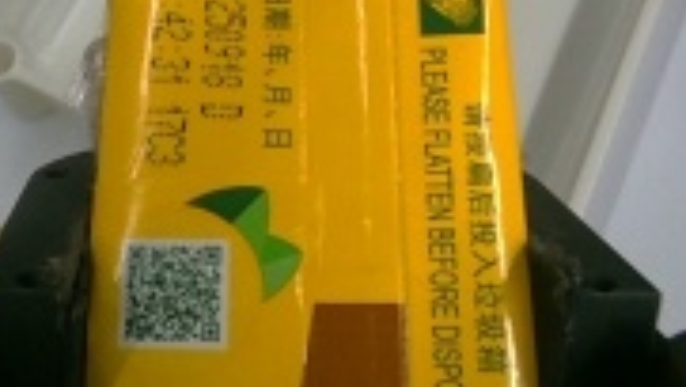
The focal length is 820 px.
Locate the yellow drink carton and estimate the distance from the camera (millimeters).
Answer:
(320,278), 79 millimeters

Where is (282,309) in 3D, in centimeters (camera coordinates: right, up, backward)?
(-0.6, -1.1, -7.8)

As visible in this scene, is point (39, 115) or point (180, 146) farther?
point (39, 115)

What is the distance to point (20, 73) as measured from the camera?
0.251 meters

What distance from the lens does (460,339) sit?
0.080m

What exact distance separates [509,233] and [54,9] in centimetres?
25.8

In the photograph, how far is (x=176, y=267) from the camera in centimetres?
7.7

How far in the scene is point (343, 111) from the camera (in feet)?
0.272

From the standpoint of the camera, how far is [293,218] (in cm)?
8.0

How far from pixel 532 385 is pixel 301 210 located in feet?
0.087

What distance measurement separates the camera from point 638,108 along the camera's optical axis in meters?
0.300

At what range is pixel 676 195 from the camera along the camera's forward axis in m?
0.292

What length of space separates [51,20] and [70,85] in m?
0.028

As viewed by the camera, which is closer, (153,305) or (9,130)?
(153,305)

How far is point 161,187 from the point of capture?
7.9 cm

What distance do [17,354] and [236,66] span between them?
3.5cm

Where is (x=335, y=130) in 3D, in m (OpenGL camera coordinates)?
(-0.001, 0.006, -0.082)

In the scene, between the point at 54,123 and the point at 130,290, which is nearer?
the point at 130,290
